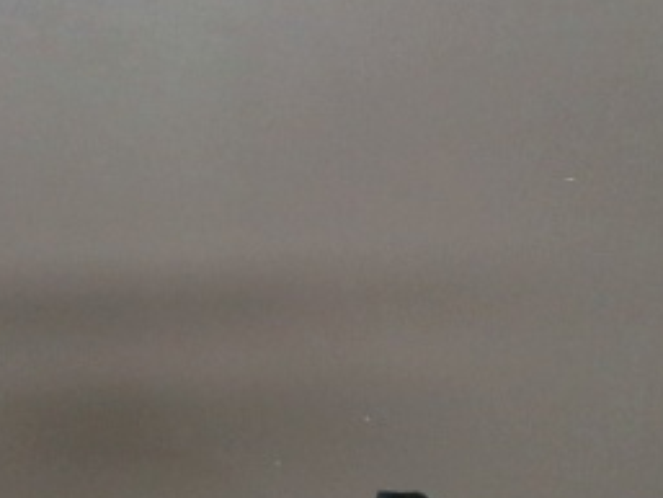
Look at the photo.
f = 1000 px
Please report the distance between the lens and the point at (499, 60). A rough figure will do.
About 59 centimeters
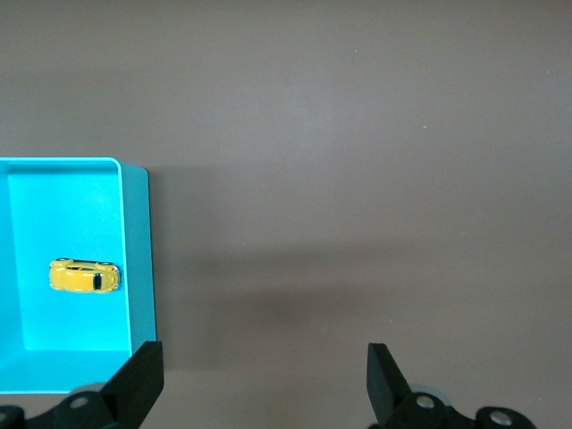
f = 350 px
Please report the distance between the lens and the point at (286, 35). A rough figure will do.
About 51 centimeters
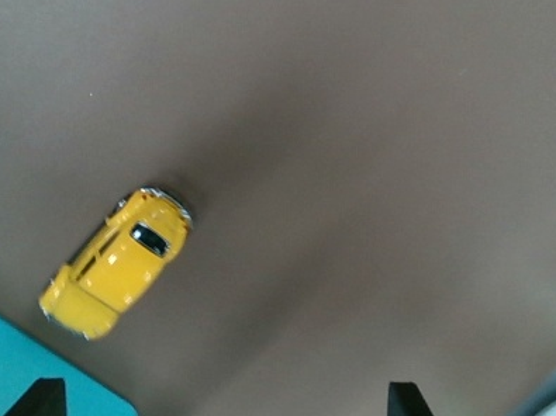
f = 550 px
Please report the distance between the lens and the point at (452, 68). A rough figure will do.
About 37 centimeters
